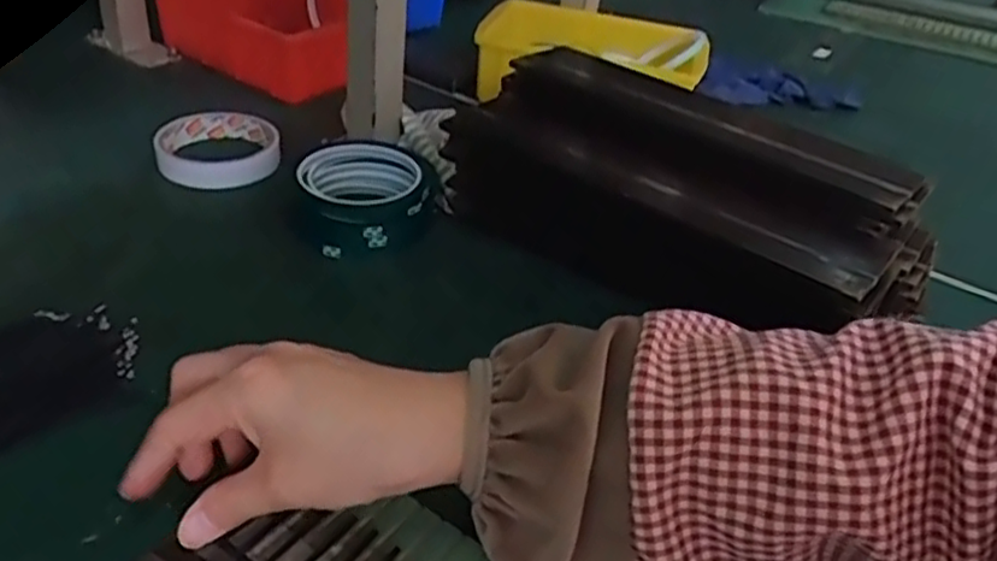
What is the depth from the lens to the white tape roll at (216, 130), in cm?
58.8
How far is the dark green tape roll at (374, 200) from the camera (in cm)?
53.7
